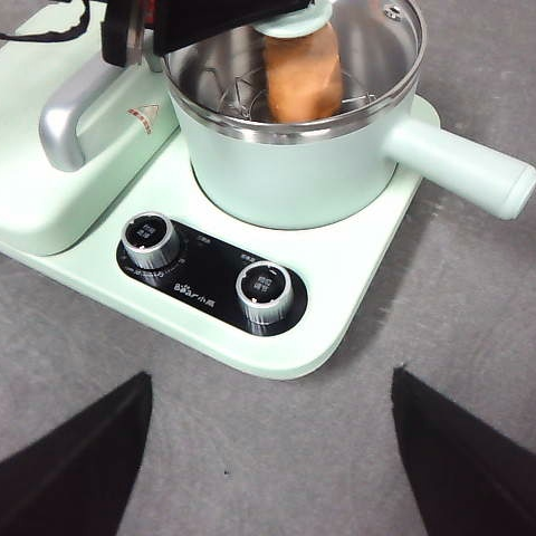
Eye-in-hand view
With x increasing toward the image's left edge, which of the steamer or the lid has the larger x? Answer: the steamer
Scanning this image right to left, as in Arabic, would you reach the lid after or before the centre? Answer: before
If a printer prints this photo starting from its bottom edge, which of the lid or the steamer gets printed first? Answer: the steamer
